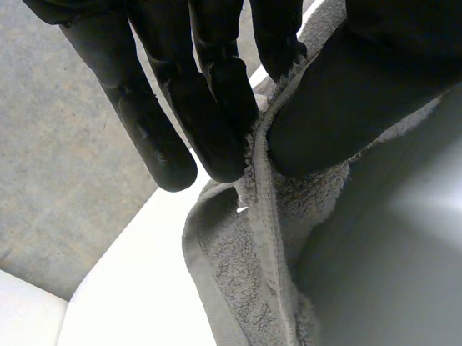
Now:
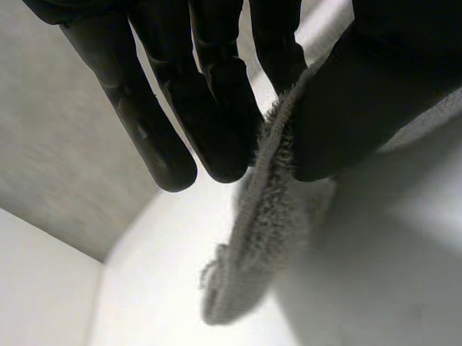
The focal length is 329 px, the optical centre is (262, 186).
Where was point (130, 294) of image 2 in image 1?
[91, 336]
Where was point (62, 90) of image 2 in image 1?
[23, 124]
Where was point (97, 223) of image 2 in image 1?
[62, 258]
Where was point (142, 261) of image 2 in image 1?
[106, 299]
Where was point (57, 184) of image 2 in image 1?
[17, 220]
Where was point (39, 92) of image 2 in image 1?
out of view
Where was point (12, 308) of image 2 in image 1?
out of view
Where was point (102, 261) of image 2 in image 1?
[68, 299]
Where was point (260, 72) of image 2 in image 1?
hidden
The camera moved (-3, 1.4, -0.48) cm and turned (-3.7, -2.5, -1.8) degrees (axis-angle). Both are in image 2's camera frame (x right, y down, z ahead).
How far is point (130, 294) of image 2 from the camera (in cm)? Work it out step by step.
In image 1: (91, 336)
Lens distortion: small
With the camera's turn undone = (91, 336) rotated by (3.7, 2.5, 1.8) degrees = (109, 303)
Shift in x = 109 - 130 = -21 px
Pixels from centre = 109 - 262 = -153 px
Depth = (focal length * move right - pixels from centre * move ahead) / shift = (329 * (-3) - (-153) * (-0.48)) / (-21) = (-987 - 73.44) / (-21) = -1060.44 / (-21) = 50.5 cm
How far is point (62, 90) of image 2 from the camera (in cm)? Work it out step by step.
In image 1: (23, 124)
Lens distortion: small
With the camera's turn undone = (23, 124) rotated by (3.7, 2.5, 1.8) degrees = (43, 97)
Shift in x = 43 - 62 = -19 px
Pixels from centre = 43 - 262 = -219 px
Depth = (focal length * move right - pixels from centre * move ahead) / shift = (329 * (-3) - (-219) * (-0.48)) / (-19) = (-987 - 105.12) / (-19) = -1092.12 / (-19) = 57.5 cm
